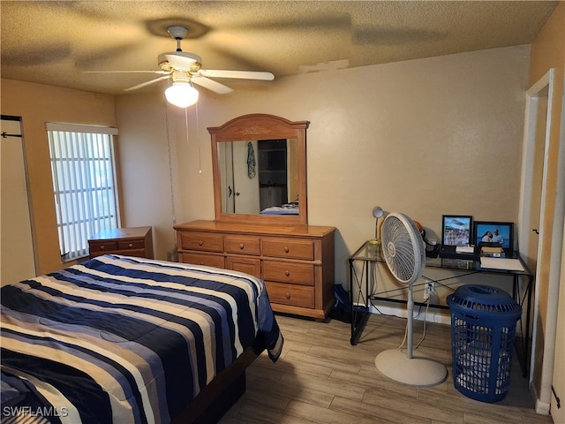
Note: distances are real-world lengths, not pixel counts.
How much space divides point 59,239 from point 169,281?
2438 millimetres

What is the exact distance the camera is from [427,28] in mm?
2391

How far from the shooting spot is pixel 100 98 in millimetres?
4316

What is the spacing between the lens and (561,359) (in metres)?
1.91

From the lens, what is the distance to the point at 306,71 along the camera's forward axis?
3412 millimetres

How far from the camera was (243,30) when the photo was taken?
234 centimetres

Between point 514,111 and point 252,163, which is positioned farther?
point 252,163

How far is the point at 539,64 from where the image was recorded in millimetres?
2479

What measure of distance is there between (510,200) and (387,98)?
1.35 meters

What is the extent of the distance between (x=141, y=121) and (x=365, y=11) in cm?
321

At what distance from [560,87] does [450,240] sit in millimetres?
1446

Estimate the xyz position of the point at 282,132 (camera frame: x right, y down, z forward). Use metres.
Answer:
(0.00, -0.81, 3.66)

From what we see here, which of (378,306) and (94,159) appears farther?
(94,159)

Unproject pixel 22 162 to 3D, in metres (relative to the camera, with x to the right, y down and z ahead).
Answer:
(-2.62, -0.49, 3.60)

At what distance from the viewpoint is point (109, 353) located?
1.45 m

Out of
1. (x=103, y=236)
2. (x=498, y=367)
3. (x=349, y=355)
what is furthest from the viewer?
(x=103, y=236)

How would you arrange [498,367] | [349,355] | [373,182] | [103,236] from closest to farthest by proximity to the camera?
1. [498,367]
2. [349,355]
3. [373,182]
4. [103,236]

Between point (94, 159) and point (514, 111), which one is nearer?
point (514, 111)

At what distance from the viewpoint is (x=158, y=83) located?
3.66 meters

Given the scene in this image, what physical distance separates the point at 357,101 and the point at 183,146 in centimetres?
210

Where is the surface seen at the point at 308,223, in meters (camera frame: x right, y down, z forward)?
(0.27, 0.11, 3.71)

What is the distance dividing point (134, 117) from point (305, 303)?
3088mm

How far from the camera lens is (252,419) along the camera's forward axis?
2.12 m
